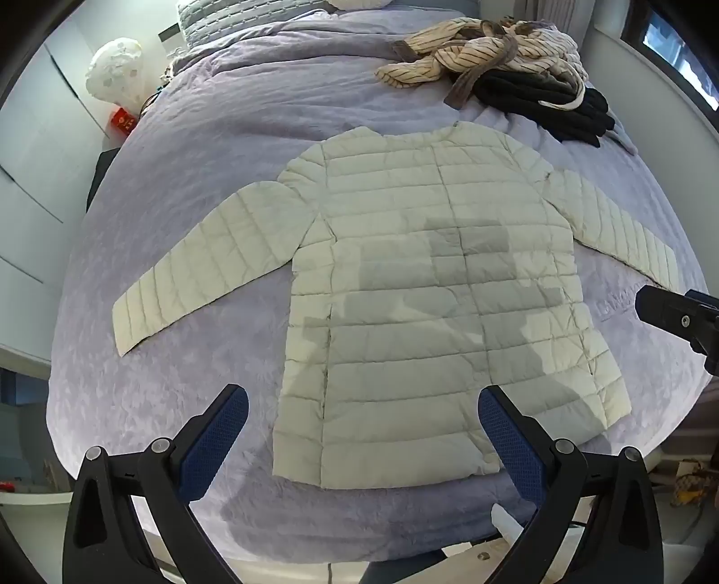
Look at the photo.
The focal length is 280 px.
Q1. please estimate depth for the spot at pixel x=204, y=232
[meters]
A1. 0.380 metres

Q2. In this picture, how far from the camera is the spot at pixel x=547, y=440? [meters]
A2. 0.061 metres

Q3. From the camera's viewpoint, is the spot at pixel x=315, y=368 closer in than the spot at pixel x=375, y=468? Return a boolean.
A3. False

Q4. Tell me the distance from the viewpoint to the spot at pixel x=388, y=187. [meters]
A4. 0.374 metres

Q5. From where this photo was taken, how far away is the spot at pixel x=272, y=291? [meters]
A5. 0.353 metres

